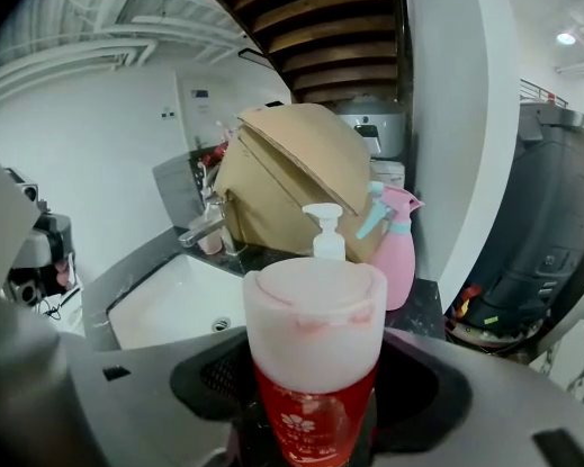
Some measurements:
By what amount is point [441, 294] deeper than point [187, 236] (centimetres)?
Something like 11.4 centimeters.
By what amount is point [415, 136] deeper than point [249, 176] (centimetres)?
Something like 92.2 centimeters.
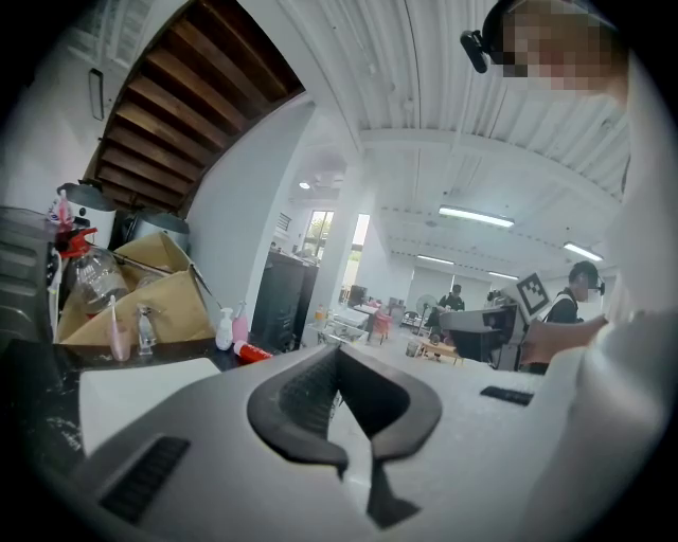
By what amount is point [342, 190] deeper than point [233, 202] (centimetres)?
Something like 65.9 centimeters.
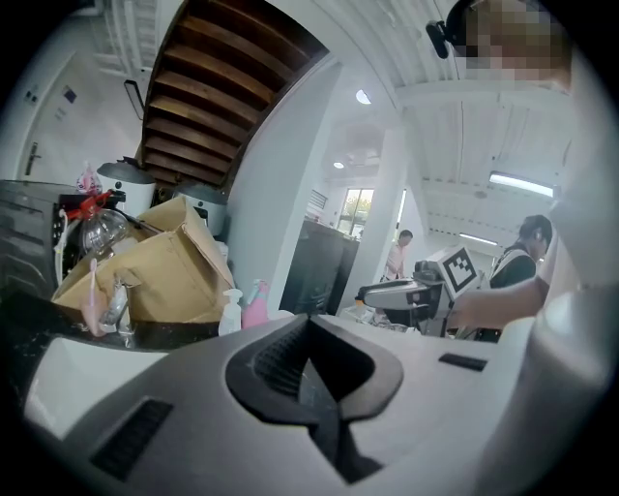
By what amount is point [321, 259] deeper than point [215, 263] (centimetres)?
Something like 77.4 centimeters.
